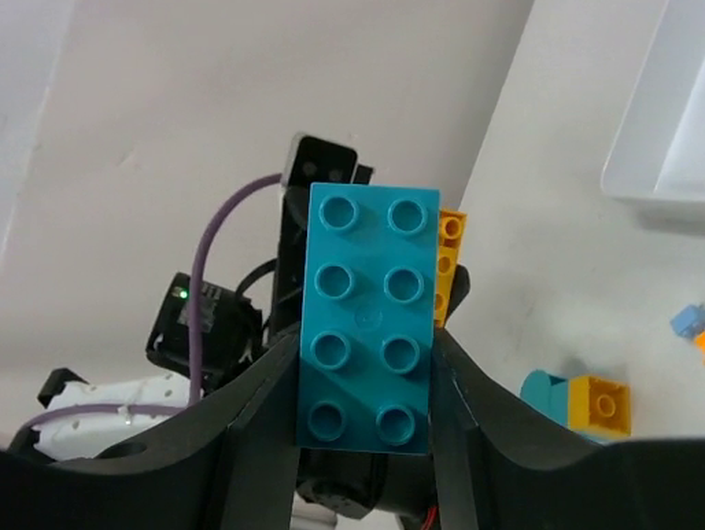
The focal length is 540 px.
Would you mind estimating how wide the teal lego @ [373, 235] is? -> 3.1 centimeters.
From end to end, how long is the teal lego @ [373, 235]? -> 6.3 centimeters.
Where along the depth axis is the teal lego @ [373, 235], counting from the camera? -> 13.2 centimeters.
